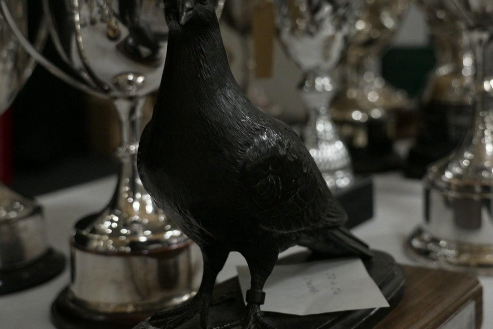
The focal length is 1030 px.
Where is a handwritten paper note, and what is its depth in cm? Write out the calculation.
Pixel: (317, 287)
Edges: (240, 285), (381, 291)
Apparent size = √((381 - 240)² + (291 - 285)²) = 141 px
True size ≈ 11.7 cm
Distance from the camera = focal length × true size / apparent size = 1030 × 11.7 / 141 = 85.5 cm
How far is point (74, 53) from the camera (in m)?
0.90
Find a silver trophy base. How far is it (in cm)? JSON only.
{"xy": [484, 253], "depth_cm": 103.9}
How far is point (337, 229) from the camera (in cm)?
87.4
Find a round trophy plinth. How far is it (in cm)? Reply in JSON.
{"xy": [484, 229], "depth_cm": 104.0}
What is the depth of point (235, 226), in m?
0.79
